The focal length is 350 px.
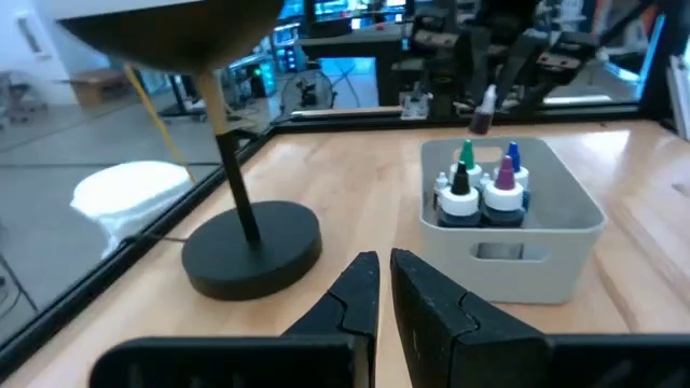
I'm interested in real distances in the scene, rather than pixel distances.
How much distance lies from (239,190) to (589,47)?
0.373 m

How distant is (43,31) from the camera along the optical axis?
460.3cm

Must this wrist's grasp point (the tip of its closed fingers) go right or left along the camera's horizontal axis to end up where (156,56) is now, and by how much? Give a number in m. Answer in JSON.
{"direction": "left", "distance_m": 0.146}

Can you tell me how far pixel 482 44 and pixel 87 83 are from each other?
602.8cm

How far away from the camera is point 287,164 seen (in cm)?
62.4

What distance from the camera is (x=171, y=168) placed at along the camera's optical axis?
51.10 inches

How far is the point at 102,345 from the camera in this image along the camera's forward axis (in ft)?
1.008

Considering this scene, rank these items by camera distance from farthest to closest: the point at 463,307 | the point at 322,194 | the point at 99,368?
the point at 322,194 → the point at 463,307 → the point at 99,368

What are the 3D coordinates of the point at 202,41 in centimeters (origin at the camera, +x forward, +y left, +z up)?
(24.6, 10.3, 11.1)

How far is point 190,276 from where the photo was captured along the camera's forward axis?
346 mm

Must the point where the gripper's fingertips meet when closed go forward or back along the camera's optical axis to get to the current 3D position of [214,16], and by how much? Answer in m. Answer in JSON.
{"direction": "forward", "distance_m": 0.123}

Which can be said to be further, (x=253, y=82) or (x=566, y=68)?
(x=253, y=82)

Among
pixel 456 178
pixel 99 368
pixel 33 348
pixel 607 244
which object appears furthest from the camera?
pixel 607 244

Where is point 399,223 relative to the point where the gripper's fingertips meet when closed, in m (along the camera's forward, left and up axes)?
(0.314, -0.052, -0.012)

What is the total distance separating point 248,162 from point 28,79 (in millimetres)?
6144

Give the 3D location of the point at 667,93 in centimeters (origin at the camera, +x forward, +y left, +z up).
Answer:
(58.6, -54.2, 17.7)

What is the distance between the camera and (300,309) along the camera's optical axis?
1.050 feet

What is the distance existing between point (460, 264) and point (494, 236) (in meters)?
0.038

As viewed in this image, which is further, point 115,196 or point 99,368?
point 115,196

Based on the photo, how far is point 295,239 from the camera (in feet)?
1.214

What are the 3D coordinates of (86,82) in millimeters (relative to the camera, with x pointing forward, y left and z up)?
(4817, 3636, 1608)

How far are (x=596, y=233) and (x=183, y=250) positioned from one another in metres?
0.379

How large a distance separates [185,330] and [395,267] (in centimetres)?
28.7

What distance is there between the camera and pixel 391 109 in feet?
2.594

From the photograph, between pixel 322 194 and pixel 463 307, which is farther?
pixel 322 194

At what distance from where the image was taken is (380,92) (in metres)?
1.131

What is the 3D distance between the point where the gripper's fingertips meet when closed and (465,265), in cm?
19.7
